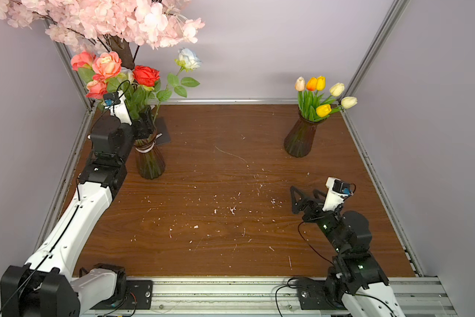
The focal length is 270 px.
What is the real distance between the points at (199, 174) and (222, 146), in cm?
15.8
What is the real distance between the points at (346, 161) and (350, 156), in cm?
3.7
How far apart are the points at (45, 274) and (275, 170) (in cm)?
79.0
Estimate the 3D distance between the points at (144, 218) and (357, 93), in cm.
102.6
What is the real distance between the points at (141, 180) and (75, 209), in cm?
49.1
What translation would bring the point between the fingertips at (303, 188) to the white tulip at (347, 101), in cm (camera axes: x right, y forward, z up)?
14.4, 1.4, 26.6
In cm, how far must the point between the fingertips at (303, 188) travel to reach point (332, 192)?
11.0
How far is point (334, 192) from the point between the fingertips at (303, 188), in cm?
11.8
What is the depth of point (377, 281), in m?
0.577
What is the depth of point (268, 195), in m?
0.942
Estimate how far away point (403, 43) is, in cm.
90.3
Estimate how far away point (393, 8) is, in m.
0.906
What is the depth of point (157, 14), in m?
0.437
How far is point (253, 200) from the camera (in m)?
0.933
